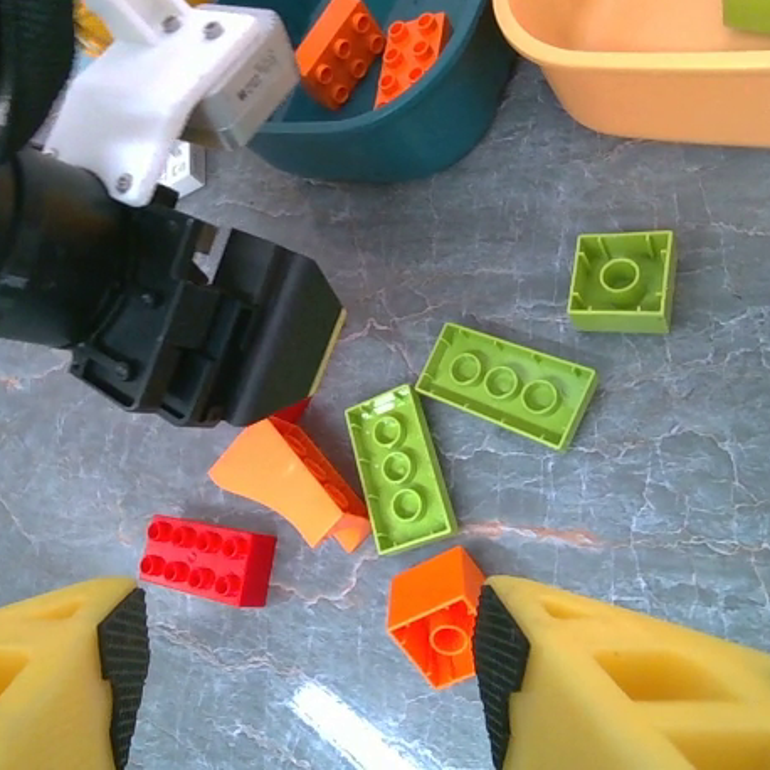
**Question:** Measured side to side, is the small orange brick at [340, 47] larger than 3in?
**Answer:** no

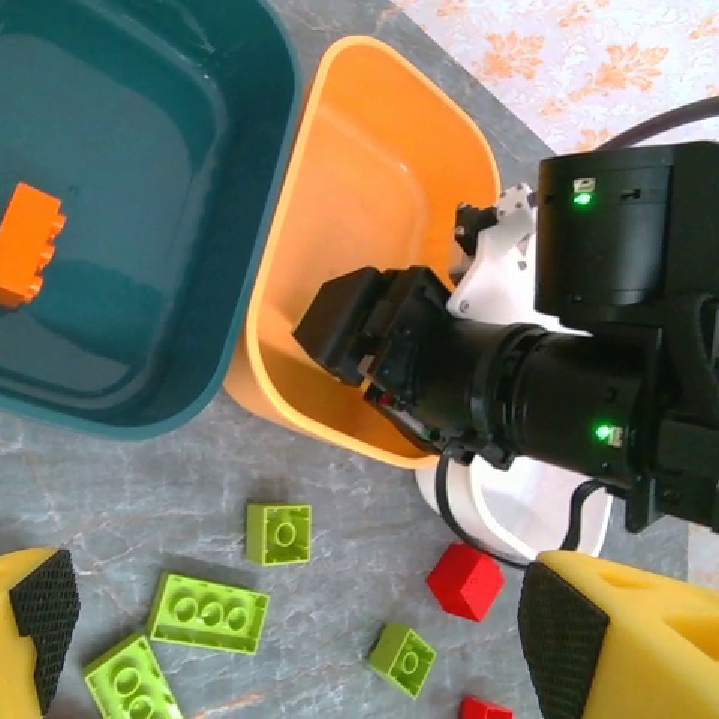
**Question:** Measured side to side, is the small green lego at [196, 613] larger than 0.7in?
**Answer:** yes

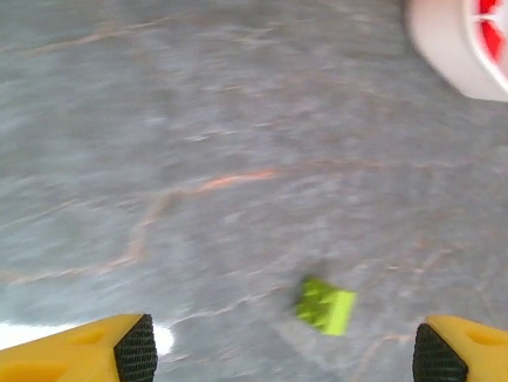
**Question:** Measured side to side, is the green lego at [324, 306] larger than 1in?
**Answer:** yes

